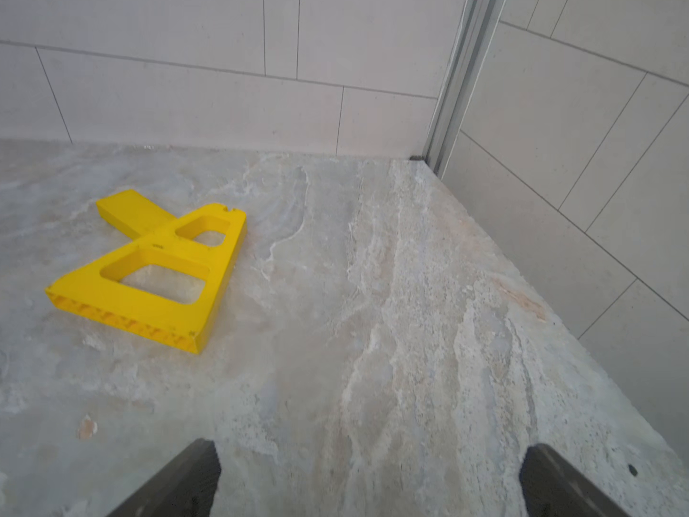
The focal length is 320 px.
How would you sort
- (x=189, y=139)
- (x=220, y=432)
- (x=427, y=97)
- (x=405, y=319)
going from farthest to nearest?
(x=427, y=97) > (x=189, y=139) > (x=405, y=319) > (x=220, y=432)

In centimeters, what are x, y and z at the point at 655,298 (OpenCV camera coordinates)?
(26.0, 3.1, 24.5)

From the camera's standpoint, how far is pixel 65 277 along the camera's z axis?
213mm

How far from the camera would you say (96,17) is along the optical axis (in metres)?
0.316

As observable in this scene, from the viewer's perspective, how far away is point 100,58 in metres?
0.332

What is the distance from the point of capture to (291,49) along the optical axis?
14.56 inches

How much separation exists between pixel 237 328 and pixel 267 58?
292 millimetres

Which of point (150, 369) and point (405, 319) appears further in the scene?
point (405, 319)

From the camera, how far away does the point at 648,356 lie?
0.251 metres

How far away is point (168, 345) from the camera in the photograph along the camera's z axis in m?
0.204

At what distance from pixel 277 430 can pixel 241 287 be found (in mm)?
105

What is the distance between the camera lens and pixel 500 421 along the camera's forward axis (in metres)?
0.189

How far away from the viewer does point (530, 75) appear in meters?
0.353

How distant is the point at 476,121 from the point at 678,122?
0.772 ft

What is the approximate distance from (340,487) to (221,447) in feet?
0.208

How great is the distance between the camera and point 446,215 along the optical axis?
0.362 m

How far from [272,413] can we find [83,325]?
12.9 centimetres

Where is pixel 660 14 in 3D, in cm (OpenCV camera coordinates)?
(24.7, -17.7, 23.5)

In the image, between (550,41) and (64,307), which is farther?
(550,41)

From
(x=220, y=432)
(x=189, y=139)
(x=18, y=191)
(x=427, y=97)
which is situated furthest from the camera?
(x=427, y=97)

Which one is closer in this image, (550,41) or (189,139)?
(550,41)

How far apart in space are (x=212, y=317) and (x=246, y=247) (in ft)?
0.254

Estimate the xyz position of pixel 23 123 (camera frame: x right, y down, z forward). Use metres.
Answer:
(-0.311, -0.123, 0.343)
